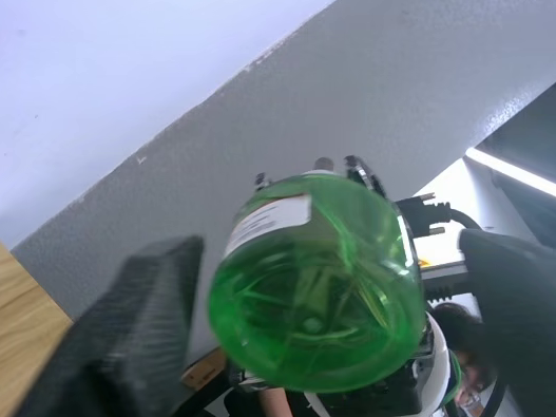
**Which is closest to the camera between the point at <276, 115> and the point at <317, 368>?**
the point at <317, 368>

**Estimate how far from the lens the point at <10, 174> is. Round it.**
45 centimeters

**whats closer to the camera the point at <375, 345> or the point at <164, 122>**
the point at <375, 345>

**How far from the point at <10, 174> is the point at <317, 368>? Round it.**
47 centimeters

**what depth is the point at <521, 392> at
Round it.**
7 centimeters

**Measure the straight-line distance from the point at <375, 345> to the point at <276, 115>. Round it.**
67 centimeters

